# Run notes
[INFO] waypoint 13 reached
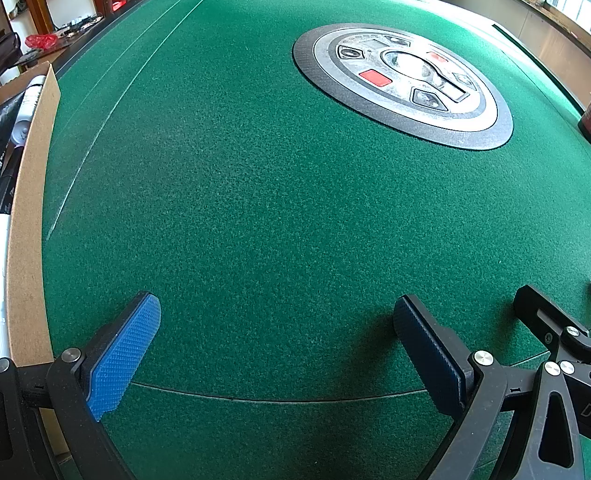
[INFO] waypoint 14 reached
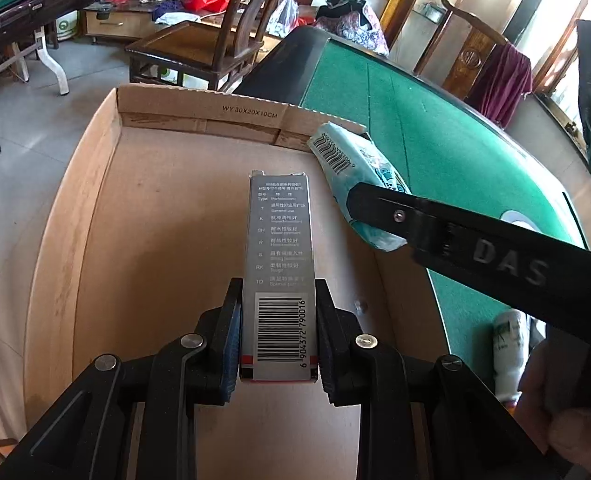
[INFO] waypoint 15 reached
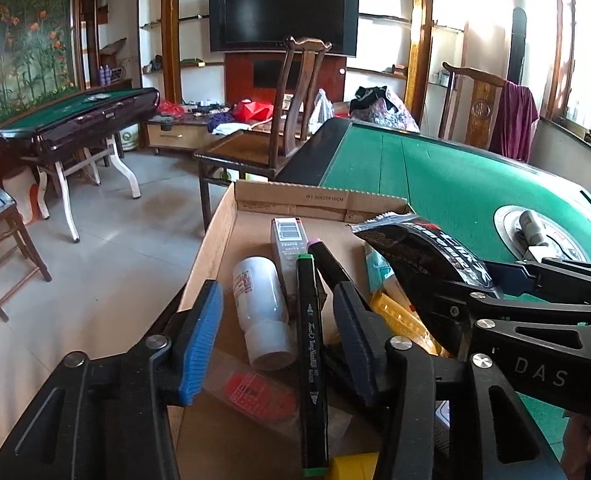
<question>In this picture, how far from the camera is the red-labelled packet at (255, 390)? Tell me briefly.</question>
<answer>0.157 m or so.</answer>
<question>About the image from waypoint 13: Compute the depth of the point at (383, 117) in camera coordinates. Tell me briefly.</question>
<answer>0.183 m, roughly.</answer>
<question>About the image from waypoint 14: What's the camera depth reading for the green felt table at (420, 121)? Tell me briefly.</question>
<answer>The camera is 0.382 m from the green felt table at (420, 121).</answer>
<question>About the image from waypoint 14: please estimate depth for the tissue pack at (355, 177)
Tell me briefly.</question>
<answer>The tissue pack at (355, 177) sits about 0.134 m away.</answer>
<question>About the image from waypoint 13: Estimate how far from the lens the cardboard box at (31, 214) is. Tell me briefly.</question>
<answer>Roughly 0.114 m.</answer>
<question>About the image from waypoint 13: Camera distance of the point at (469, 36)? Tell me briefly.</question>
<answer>It's 0.330 m away.</answer>
